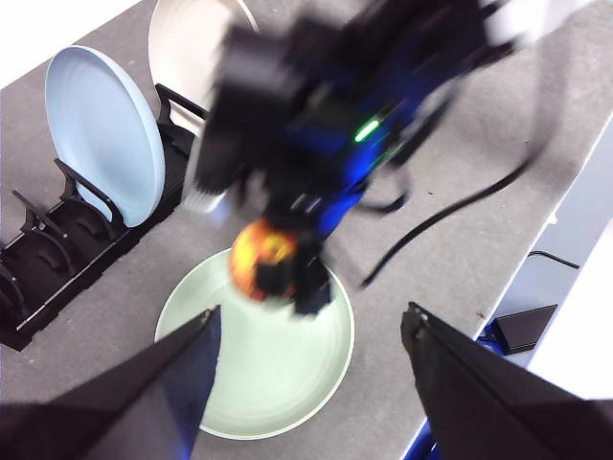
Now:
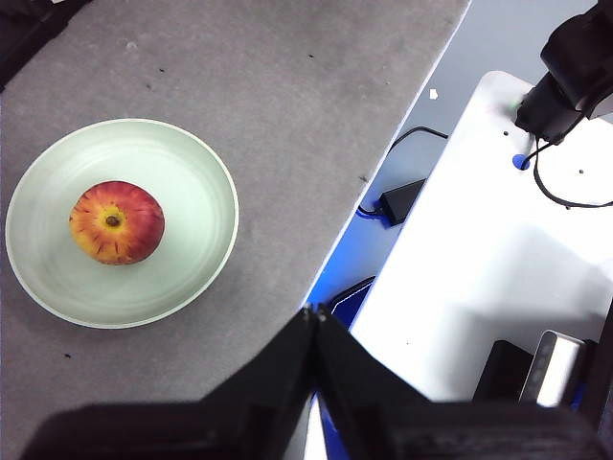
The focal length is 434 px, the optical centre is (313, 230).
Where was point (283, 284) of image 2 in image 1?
[391, 417]
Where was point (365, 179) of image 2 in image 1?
[482, 316]
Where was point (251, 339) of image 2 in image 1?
out of view
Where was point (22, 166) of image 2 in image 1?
[176, 275]
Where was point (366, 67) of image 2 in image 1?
[485, 205]
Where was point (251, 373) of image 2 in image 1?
on the gripper
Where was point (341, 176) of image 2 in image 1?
[457, 310]
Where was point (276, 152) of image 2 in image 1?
[392, 281]
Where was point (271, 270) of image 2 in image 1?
[381, 401]
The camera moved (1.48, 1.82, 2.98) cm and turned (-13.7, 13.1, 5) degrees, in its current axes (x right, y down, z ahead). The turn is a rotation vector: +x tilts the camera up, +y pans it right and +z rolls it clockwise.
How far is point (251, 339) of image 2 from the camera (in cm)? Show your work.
Same point in image 1: out of view, so can't triangulate
Depth ≈ 39.3 cm
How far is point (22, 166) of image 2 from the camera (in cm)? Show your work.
Same point in image 1: (176, 275)
Lens distortion: small
Without the rotation = (176, 275) rotated by (13.7, -13.1, -5) degrees = (56, 187)
Parallax in x = 56 - 22 = 34 px
Pixels from centre = 56 - 313 = -257 px
Depth = (focal length * move right - pixels from centre * move ahead) / parallax = (434 * 1.48 - (-257) * 2.98) / 34 = (642.32 - (-765.86)) / 34 = 1408.18 / 34 = 41.4 cm
